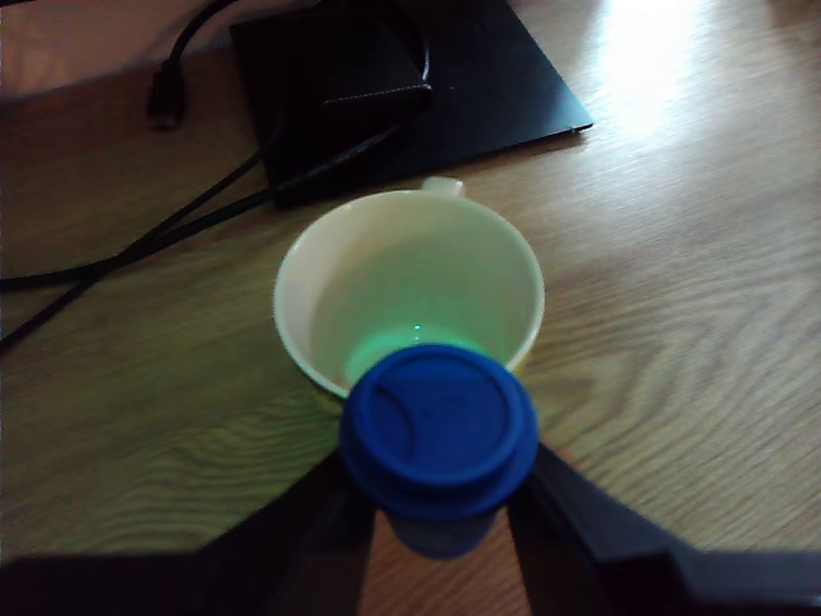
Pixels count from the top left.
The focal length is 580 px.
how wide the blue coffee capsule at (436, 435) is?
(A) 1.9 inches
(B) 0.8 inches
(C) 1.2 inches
C

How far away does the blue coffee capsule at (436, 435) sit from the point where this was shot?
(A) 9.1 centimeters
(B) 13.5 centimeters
A

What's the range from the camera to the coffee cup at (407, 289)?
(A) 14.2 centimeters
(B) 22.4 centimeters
B

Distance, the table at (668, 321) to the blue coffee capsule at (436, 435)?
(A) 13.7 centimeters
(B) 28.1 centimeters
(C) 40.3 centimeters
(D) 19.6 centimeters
D

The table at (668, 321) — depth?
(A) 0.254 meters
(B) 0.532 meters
A

